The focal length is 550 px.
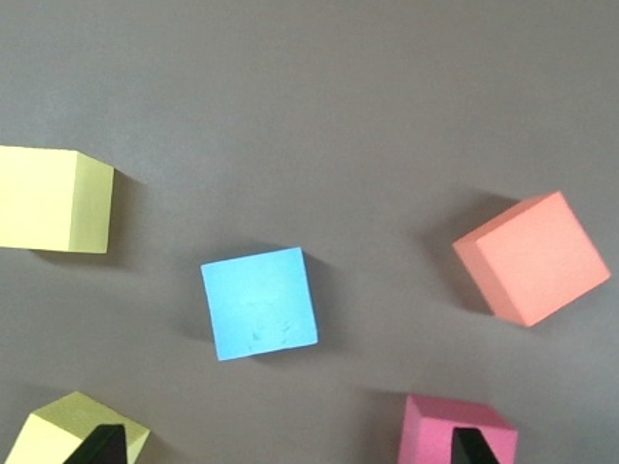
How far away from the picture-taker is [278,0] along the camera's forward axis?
0.404 metres

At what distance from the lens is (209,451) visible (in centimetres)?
38.7

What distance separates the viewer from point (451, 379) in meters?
0.386

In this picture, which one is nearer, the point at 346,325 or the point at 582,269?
the point at 582,269

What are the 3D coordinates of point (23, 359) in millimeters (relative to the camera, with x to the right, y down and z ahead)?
(-204, 91, 394)

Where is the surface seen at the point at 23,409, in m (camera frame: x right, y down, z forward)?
(-0.204, 0.127, 0.392)

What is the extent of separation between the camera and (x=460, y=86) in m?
0.398

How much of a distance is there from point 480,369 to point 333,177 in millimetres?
172

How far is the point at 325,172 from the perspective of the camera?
1.301ft

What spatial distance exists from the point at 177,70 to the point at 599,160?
1.022 ft

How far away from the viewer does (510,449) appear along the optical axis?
12.77 inches

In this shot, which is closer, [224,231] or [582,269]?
[582,269]

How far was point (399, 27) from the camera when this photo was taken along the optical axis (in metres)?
0.401

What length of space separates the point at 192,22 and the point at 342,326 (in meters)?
0.245

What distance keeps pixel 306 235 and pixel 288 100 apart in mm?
98

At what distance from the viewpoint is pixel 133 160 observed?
0.400 meters

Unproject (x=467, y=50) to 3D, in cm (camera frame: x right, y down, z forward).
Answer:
(11.4, -13.1, 39.9)

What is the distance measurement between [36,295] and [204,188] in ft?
0.468

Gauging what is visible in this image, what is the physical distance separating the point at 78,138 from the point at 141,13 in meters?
0.102

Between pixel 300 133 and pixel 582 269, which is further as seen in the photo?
pixel 300 133

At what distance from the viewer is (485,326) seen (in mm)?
388
